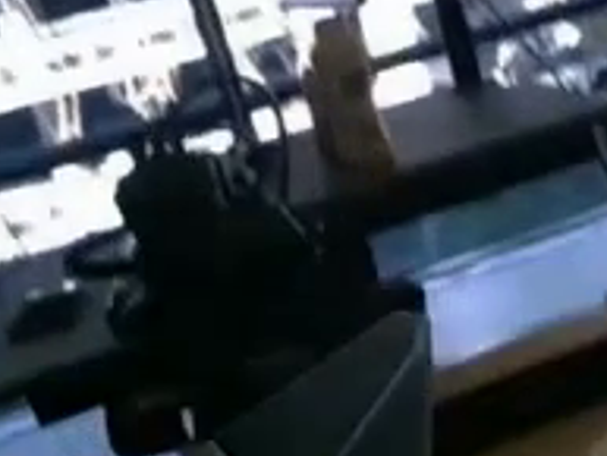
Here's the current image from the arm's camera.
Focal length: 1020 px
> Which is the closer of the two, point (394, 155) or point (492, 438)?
It's point (492, 438).
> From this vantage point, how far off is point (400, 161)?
1.37m.
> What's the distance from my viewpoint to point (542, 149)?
1.35m from the camera.
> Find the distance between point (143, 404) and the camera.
Looks like 0.56m.
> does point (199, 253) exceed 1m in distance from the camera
no
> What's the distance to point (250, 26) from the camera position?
Depth: 3.54m.
